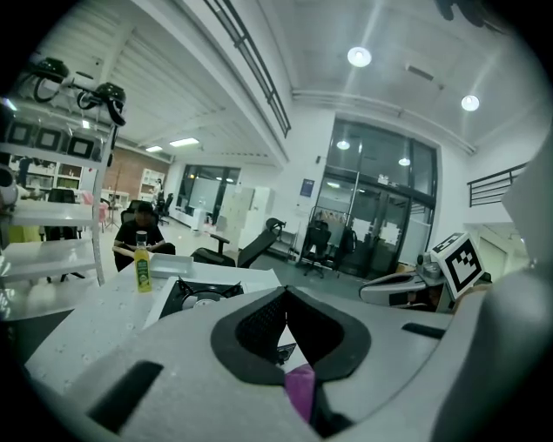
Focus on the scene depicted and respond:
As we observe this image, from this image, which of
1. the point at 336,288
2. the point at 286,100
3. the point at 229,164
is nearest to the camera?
the point at 336,288

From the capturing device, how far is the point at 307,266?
121.19 inches

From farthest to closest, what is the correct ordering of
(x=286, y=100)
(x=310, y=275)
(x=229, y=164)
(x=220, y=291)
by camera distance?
(x=229, y=164) > (x=286, y=100) > (x=310, y=275) > (x=220, y=291)

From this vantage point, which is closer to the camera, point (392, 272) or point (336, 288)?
point (336, 288)

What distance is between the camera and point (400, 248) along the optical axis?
2.66 m

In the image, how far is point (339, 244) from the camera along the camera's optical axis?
310.0 centimetres

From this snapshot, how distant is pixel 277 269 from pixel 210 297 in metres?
2.42

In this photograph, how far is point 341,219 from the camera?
310.6 centimetres

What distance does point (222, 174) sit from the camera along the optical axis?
4417mm

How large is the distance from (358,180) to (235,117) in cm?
316.9

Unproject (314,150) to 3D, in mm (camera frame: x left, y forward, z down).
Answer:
(-1025, 3248, -1937)

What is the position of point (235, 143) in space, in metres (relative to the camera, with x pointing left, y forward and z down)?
(1.088, 3.122, -2.052)

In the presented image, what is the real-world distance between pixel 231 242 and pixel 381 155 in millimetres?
4882

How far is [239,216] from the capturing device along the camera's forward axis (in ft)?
10.99

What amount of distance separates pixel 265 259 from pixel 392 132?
17.399ft

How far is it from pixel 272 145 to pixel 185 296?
284.9 centimetres

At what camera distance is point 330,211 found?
3.14m

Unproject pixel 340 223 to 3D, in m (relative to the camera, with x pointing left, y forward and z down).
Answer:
(-1.600, 3.114, 0.052)

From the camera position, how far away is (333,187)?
10.638 ft

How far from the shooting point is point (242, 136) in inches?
106.28

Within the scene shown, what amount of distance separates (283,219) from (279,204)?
0.43m

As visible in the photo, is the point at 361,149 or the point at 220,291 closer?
the point at 220,291

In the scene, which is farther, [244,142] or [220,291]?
[244,142]
